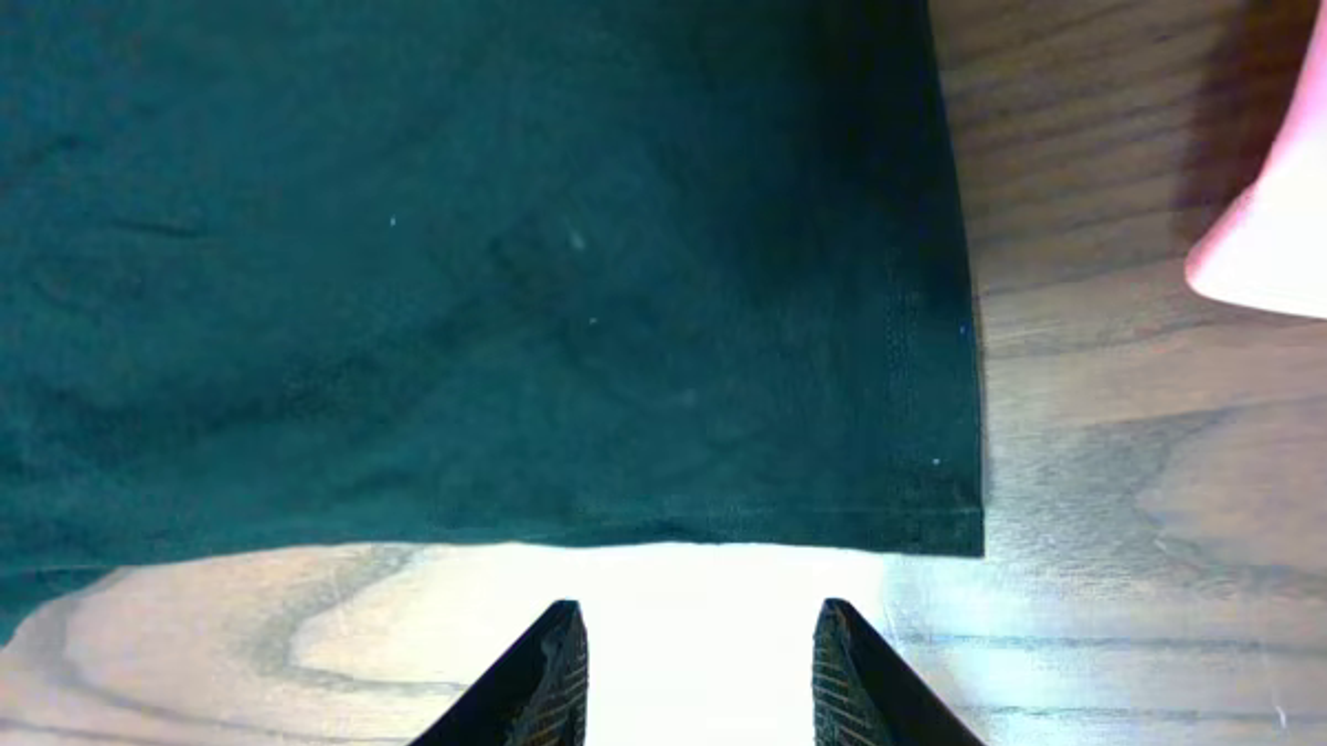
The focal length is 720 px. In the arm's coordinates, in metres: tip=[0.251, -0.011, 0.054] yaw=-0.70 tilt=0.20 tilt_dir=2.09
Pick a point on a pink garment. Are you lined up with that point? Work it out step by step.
Pink garment: pixel (1303, 252)
Going straight down, the gripper lands at: (758, 444)
Error right in the picture ≈ 0.085 m
Error up in the picture ≈ 0.048 m
Picture right, in the arm's axes = (cos(yaw), sin(yaw)) = (cos(-0.70), sin(-0.70)) = (0.765, -0.644)
Picture up, in the arm's axes = (-sin(yaw), cos(yaw)) = (0.644, 0.765)
Move = error right * picture right + error up * picture up = 0.085 * (0.765, -0.644) + 0.048 * (0.644, 0.765) = (0.096, -0.018) m
Target = tip + move = (0.251, -0.011) + (0.096, -0.018) = (0.347, -0.029) m
Length of the move = sqrt(0.096^2 + (-0.018)^2) = 0.098 m
Lined up (within 0.02 m)? 0.098 >= 0.02, so no
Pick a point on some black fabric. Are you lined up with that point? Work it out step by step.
Black fabric: pixel (482, 272)
Going straight down, the gripper lands at: (758, 444)
Error right in the picture ≈ -0.062 m
Error up in the picture ≈ 0.035 m
Picture right, in the arm's axes = (cos(yaw), sin(yaw)) = (cos(-0.70), sin(-0.70)) = (0.765, -0.644)
Picture up, in the arm's axes = (-sin(yaw), cos(yaw)) = (0.644, 0.765)
Move = error right * picture right + error up * picture up = -0.062 * (0.765, -0.644) + 0.035 * (0.644, 0.765) = (-0.025, 0.067) m
Target = tip + move = (0.251, -0.011) + (-0.025, 0.067) = (0.226, 0.056) m
Length of the move = sqrt((-0.025)^2 + 0.067^2) = 0.072 m
Lined up (within 0.02 m)? 0.072 >= 0.02, so no
